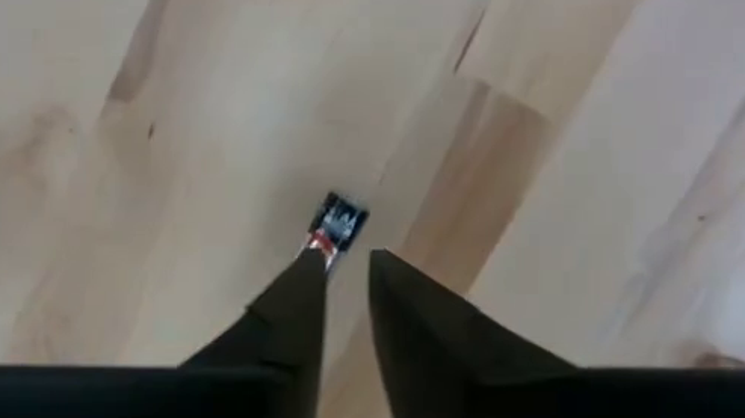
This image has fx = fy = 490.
Distance, please: fingertips to the small battery. No need to be exact.
The small battery is 4 cm away.

